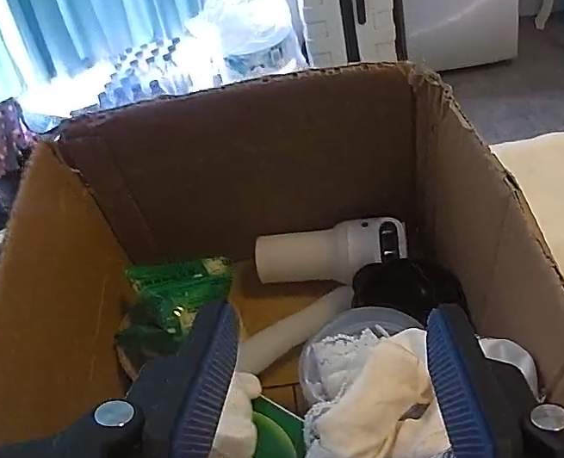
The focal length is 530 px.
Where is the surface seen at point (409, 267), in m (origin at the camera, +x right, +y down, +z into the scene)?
(0.073, 0.023, 0.300)

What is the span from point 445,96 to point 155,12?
6.221 ft

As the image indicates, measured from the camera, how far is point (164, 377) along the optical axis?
91mm

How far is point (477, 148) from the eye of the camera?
8.53 inches

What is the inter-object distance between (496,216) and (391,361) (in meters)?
0.079

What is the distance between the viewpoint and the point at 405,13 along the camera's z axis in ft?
4.799

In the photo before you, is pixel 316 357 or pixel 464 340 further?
pixel 316 357

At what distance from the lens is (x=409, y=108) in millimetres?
280

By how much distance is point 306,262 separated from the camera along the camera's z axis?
0.338m

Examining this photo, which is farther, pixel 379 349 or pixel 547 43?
pixel 547 43

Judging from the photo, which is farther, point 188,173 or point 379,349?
point 188,173

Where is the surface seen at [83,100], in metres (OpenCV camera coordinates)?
(-0.770, -0.475, 1.900)

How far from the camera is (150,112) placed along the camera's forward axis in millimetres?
278

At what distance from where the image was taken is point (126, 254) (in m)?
0.361

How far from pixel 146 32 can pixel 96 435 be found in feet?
6.854

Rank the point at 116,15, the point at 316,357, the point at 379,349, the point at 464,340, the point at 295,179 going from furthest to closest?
the point at 116,15 → the point at 295,179 → the point at 316,357 → the point at 379,349 → the point at 464,340

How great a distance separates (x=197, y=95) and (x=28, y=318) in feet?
0.467

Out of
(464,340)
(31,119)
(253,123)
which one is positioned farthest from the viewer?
(31,119)

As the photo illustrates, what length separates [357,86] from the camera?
0.889 ft

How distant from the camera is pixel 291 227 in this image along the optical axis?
353 mm

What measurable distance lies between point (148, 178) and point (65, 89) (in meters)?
1.923

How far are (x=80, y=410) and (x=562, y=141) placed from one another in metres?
0.416

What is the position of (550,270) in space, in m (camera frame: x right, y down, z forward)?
(0.093, 0.016, 0.169)
